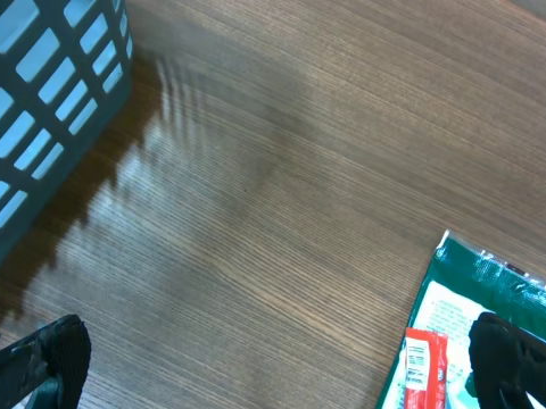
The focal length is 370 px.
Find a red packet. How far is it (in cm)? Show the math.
Pixel: (425, 344)
Edge pixels: (406, 368), (446, 368)
Apparent size = 446 - 406 = 40 px
True size ≈ 3.0 cm
Distance from the camera = focal length * true size / apparent size = 370 * 3.0 / 40 = 27.8 cm
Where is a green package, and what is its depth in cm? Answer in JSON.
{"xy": [474, 284], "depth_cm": 29.3}
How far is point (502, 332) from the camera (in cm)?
8.2
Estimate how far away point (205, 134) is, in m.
0.307
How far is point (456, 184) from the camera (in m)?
0.319
